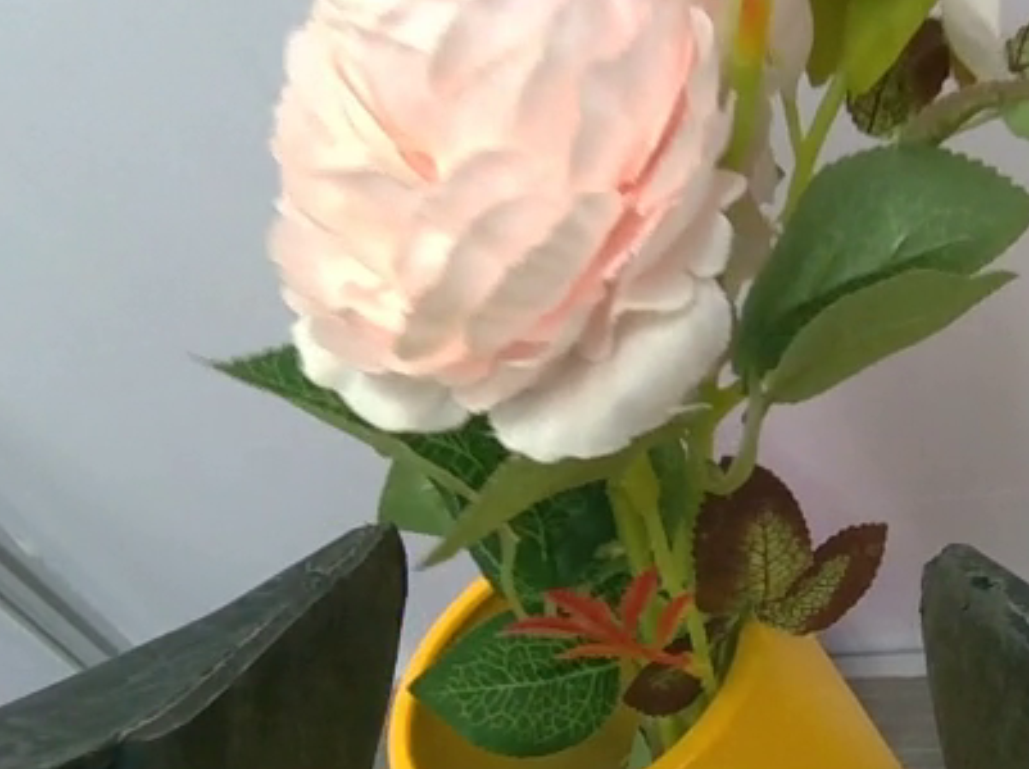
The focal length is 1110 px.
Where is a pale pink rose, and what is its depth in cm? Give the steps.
Position in the image: (501, 234)
Opposite edges: (279, 160), (740, 181)
Apparent size = √((740 - 279)² + (181 - 160)²) = 461 px
Real size ≈ 5.3 cm
Depth = focal length × real size / apparent size = 1110 × 5.3 / 461 = 12.8 cm
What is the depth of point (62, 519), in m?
0.719
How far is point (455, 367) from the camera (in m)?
0.123
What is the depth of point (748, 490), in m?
0.195
